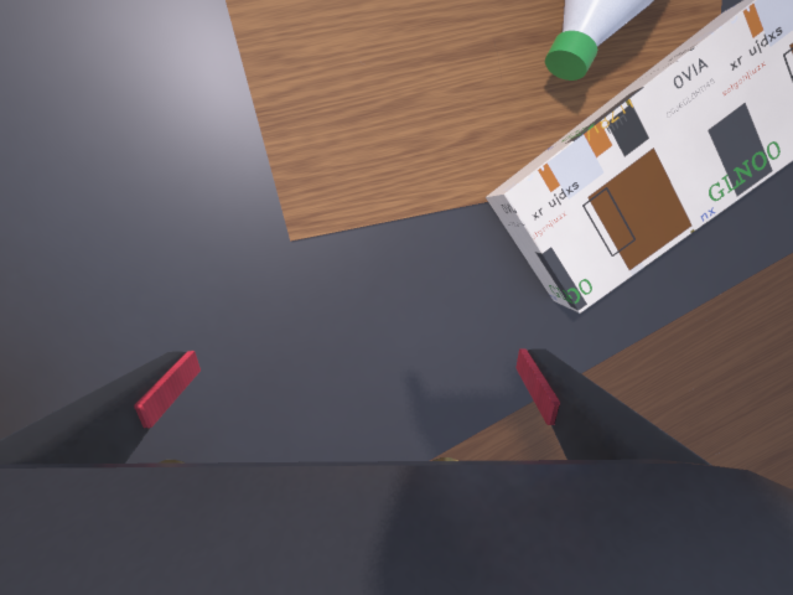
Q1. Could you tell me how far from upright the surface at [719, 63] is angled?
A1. 90°

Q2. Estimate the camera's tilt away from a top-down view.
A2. 15°

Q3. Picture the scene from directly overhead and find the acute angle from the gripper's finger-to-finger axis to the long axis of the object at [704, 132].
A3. 37°

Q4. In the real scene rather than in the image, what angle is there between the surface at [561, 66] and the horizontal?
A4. 90°

